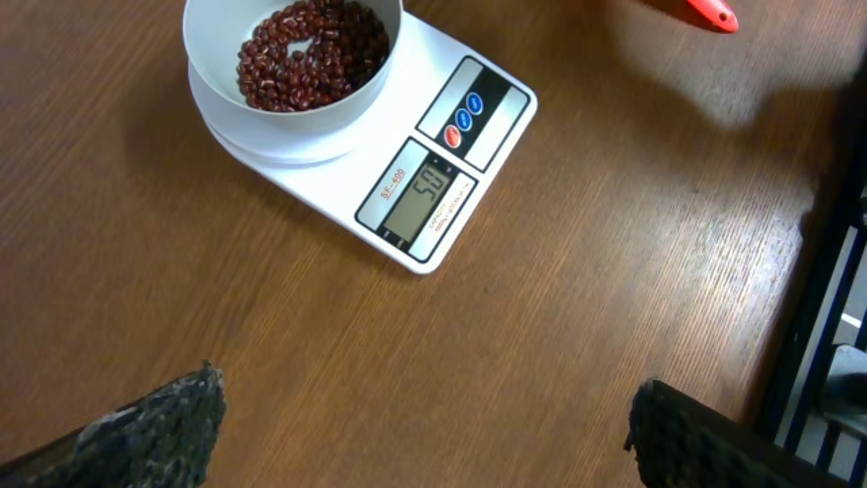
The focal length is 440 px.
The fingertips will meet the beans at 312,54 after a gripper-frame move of 7.7 centimetres left, 5.8 centimetres up and 23.0 centimetres forward.
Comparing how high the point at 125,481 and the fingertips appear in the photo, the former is lower.
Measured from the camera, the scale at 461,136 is 29.8 centimetres away.
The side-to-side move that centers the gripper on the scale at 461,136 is 1.8 centimetres right.
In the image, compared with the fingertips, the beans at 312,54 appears higher.
